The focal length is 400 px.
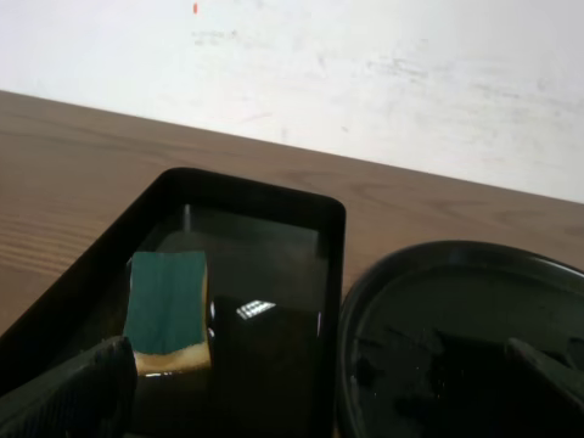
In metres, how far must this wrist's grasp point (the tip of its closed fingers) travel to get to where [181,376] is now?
0.197

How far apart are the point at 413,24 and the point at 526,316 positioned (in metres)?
0.385

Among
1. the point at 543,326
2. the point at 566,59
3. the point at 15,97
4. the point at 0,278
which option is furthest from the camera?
the point at 15,97

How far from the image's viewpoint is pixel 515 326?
34.4 centimetres

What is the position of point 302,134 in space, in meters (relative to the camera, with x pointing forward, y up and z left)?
(0.607, 0.130, -0.017)

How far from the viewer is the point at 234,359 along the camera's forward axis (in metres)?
0.280

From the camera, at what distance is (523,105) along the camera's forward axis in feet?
1.792

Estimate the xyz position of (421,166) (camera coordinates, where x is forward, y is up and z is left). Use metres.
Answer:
(0.613, 0.083, -0.205)

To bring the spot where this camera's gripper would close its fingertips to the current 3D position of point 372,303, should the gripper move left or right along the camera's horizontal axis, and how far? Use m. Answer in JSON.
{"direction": "right", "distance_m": 0.067}

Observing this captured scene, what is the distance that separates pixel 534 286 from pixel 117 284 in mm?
401

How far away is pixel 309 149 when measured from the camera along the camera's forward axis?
0.618 m

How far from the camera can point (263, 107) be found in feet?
1.941

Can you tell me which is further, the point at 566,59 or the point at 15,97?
the point at 15,97

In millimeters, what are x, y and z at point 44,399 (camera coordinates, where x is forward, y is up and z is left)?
(69, -31, 42)

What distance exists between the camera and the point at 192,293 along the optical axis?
0.283m

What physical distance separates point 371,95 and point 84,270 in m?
0.437

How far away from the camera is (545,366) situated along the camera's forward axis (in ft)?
0.251

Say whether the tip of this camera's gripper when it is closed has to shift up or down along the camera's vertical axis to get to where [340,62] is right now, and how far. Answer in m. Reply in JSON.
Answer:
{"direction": "up", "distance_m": 0.251}

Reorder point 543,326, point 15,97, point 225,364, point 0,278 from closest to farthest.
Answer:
point 225,364, point 0,278, point 543,326, point 15,97

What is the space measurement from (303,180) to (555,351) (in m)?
0.336

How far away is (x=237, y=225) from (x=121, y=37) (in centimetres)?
35.1

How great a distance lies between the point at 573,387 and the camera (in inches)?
2.69

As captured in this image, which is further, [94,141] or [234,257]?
[94,141]

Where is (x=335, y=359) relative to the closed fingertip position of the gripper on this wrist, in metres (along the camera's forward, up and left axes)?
(0.178, -0.064, -0.026)

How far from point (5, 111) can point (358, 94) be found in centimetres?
49.2

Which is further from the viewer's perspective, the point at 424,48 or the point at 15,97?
the point at 15,97

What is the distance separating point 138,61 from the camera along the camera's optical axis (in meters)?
0.577
